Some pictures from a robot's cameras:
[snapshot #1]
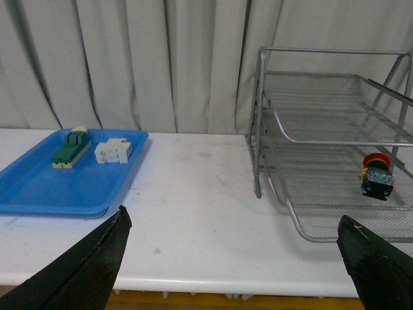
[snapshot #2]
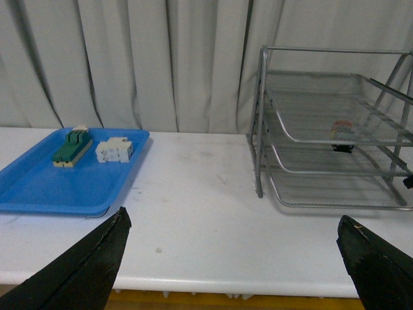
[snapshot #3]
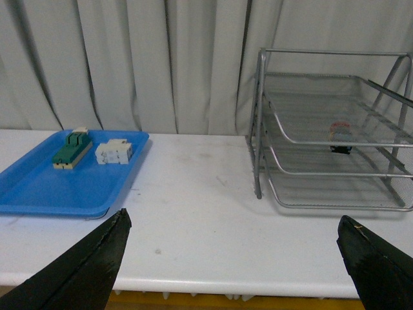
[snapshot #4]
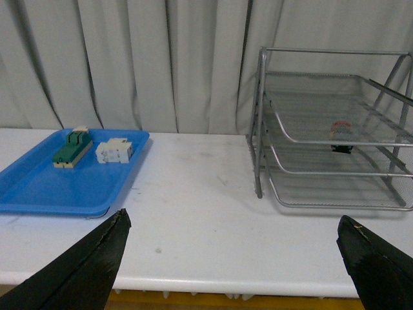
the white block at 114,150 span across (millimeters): 84
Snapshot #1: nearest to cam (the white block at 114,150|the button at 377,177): button
